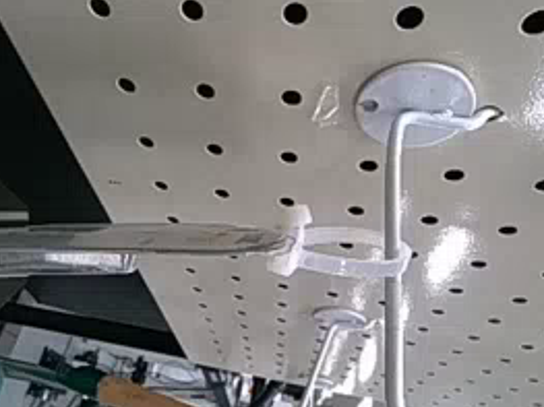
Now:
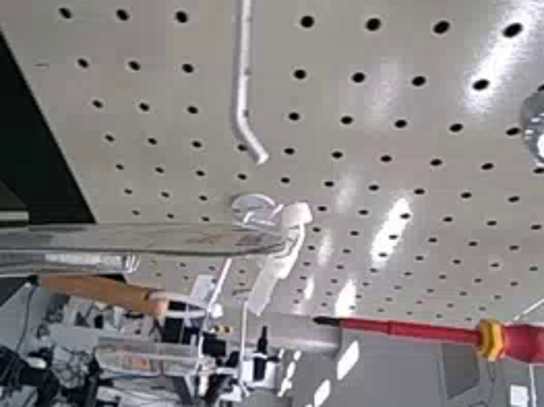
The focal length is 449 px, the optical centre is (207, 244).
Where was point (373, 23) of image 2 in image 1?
out of view
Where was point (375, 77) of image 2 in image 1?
[533, 233]
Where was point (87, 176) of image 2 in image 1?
[154, 273]
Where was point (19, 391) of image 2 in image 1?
[63, 394]
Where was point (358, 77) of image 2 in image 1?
[509, 230]
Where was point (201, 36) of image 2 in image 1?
[311, 176]
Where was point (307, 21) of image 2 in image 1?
[454, 174]
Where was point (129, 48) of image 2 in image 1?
[219, 179]
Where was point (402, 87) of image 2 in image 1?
out of view
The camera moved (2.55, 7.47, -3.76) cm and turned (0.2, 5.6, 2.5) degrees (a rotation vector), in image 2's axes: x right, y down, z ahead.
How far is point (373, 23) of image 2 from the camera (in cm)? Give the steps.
Match in image 1: out of view, so can't triangulate
Depth by eye ~ 19.9 cm
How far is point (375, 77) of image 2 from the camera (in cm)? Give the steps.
Match in image 1: (533, 233)
Lens distortion: small
With the camera's turn undone = (533, 233) rotated by (-0.2, -5.6, -2.5) degrees = (470, 223)
Disparity in y = 223 - 77 = 146 px
Pixels from centre = 223 - 244 = -21 px
Depth = (focal length * move down - pixels from centre * move ahead) / disparity = (449 * 7.47 - (-21) * (-3.76)) / 146 = (3354.03 - 78.96) / 146 = 3275.07 / 146 = 22.4 cm
